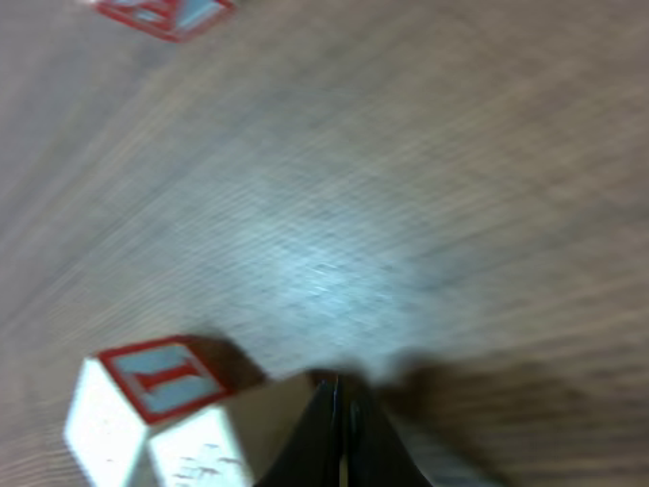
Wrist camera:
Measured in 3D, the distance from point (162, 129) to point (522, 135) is twelve centimetres.
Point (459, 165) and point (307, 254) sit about five centimetres from each other.
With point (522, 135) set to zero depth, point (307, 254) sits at three centimetres.
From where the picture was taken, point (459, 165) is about nine centimetres away.
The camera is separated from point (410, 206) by ten centimetres.
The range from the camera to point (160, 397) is twelve centimetres.
